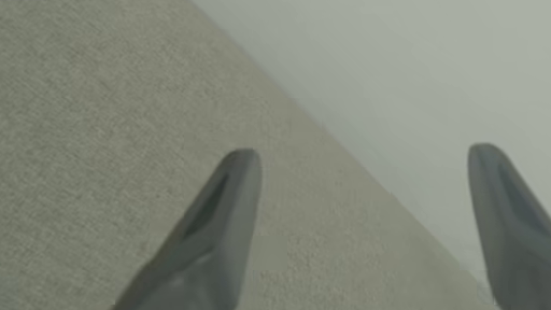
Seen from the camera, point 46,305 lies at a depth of 8.3 inches.
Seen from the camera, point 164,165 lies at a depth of 11.5 inches.
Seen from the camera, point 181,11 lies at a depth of 16.0 inches.
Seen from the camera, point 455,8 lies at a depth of 23.3 inches.
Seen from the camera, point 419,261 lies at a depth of 19.0 inches.
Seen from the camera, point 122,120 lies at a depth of 11.3 inches.
